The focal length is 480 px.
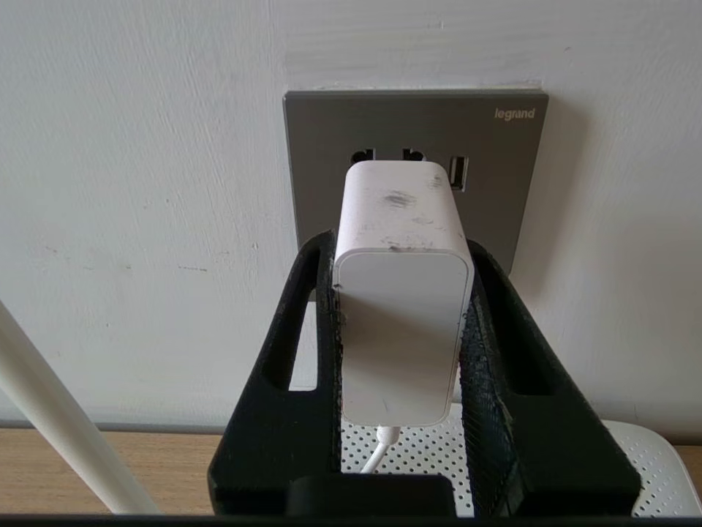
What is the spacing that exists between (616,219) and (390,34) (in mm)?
108

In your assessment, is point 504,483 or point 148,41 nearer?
point 504,483

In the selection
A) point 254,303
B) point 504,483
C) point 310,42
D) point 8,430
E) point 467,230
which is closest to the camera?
point 504,483

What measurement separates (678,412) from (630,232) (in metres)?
0.125

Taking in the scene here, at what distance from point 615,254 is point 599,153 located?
46 millimetres

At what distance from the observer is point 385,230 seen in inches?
4.10

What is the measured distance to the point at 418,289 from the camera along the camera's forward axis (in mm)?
102

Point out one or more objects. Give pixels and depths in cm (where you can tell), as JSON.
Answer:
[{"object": "dark grey wall socket", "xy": [506, 147], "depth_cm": 15.7}, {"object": "white adapter", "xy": [400, 293], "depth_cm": 10.3}, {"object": "router", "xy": [645, 469]}]

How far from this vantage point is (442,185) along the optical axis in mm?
122

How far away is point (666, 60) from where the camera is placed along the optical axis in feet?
0.479

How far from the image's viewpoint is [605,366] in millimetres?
224

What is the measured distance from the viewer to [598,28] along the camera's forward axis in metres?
0.141

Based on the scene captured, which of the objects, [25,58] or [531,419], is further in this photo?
[25,58]

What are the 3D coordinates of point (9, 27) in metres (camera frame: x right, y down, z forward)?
(-0.108, -0.075, 0.151)

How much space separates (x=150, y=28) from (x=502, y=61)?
0.110 metres

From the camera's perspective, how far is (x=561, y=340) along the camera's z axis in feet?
0.708

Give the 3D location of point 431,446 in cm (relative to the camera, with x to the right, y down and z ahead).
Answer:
(4.1, 9.4, 24.1)

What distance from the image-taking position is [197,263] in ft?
0.660
